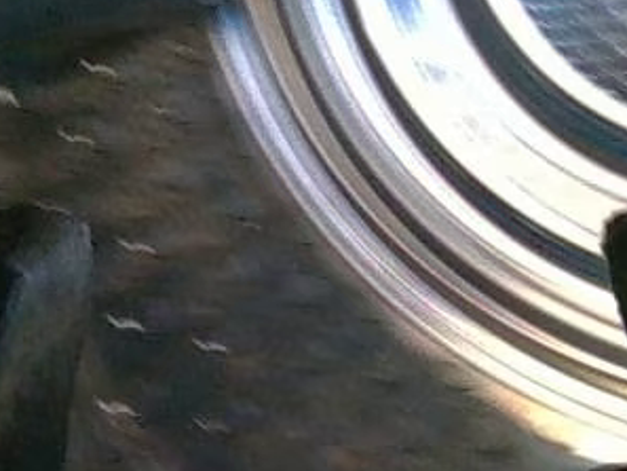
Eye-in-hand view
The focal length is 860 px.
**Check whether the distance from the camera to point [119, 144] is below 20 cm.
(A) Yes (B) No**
(B) No

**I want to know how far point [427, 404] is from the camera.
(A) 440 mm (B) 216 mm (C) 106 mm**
(A) 440 mm

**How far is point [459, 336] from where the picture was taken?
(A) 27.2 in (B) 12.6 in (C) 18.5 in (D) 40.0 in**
(C) 18.5 in

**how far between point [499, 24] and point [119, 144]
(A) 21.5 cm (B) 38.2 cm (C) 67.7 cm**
(A) 21.5 cm

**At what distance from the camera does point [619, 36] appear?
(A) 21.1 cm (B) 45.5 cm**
(B) 45.5 cm

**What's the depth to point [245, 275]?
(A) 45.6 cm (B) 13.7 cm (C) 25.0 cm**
(A) 45.6 cm

